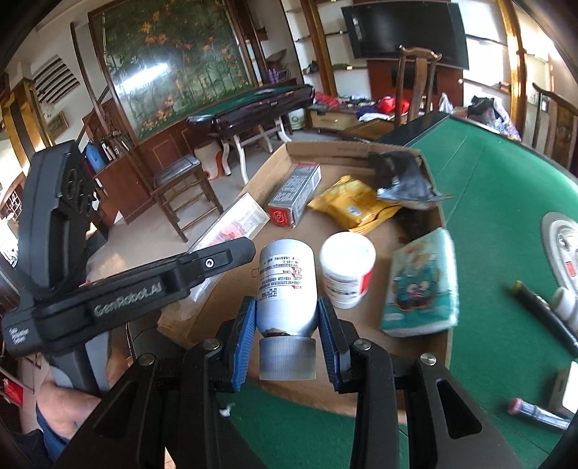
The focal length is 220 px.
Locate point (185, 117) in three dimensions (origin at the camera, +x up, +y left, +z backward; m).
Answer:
(1.612, 1.272, -2.272)

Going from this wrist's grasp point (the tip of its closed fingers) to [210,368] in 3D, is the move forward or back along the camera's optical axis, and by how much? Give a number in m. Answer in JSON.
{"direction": "back", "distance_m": 0.061}

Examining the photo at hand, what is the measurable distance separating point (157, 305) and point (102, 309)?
0.080 feet

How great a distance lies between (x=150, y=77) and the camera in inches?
67.71

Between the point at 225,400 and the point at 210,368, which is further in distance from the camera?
the point at 225,400

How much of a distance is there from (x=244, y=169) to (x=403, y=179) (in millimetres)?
1769

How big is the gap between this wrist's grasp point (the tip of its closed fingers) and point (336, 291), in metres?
0.034

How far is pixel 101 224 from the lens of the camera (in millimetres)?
2158

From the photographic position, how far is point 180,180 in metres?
1.424

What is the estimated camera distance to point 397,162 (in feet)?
0.652

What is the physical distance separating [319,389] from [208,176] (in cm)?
248.9

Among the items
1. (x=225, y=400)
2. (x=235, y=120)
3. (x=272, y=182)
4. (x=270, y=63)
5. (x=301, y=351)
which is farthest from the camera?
(x=270, y=63)

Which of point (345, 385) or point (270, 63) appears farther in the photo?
point (270, 63)

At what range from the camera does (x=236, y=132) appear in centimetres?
138.5

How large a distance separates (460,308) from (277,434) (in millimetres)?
179

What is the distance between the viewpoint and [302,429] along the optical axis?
4.60 inches

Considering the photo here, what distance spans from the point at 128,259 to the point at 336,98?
2.921m

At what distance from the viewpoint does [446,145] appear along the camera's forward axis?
34.0cm

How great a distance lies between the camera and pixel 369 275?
13.5 cm

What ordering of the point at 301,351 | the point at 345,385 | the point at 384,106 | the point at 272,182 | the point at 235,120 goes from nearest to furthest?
1. the point at 345,385
2. the point at 301,351
3. the point at 272,182
4. the point at 235,120
5. the point at 384,106

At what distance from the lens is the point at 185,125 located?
223.3 centimetres

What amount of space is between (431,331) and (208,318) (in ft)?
0.596

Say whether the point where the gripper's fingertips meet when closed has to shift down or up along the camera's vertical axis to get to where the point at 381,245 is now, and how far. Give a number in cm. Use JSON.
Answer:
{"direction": "up", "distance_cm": 3.6}

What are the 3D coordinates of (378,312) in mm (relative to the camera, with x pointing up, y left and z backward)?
(-53, -71, -157)

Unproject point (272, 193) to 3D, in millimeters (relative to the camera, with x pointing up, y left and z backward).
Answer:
(69, 18, -294)

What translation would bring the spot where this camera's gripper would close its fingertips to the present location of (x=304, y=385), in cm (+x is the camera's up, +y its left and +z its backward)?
(-6.3, -1.2, -0.5)

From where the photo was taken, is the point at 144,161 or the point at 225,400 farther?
the point at 144,161
